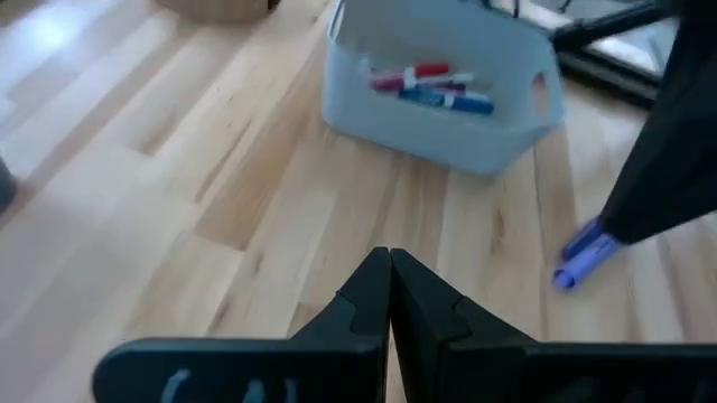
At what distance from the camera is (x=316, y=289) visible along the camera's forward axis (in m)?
0.241

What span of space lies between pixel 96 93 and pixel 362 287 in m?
0.305

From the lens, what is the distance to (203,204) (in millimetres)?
253

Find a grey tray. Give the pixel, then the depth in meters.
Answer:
(437, 137), 0.310 meters

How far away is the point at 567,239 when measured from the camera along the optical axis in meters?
0.322

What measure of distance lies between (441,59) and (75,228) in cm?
35.9

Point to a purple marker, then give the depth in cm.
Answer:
[585, 256], 29.6 cm

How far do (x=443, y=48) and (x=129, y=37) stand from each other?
0.300 m

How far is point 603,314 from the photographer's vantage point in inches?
11.35

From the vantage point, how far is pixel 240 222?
252 mm

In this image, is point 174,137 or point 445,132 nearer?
point 174,137

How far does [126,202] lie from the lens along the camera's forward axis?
23.9 cm

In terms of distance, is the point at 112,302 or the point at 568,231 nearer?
the point at 112,302

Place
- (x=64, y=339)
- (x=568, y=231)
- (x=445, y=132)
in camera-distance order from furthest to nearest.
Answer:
(x=568, y=231) → (x=445, y=132) → (x=64, y=339)

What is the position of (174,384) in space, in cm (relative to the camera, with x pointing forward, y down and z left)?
(3.5, 1.8, 1.8)

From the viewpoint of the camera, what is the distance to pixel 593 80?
468 millimetres

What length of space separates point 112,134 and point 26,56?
0.336 ft

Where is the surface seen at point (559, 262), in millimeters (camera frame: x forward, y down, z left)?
(305, 48, -168)

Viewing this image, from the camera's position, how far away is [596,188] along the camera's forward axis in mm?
368
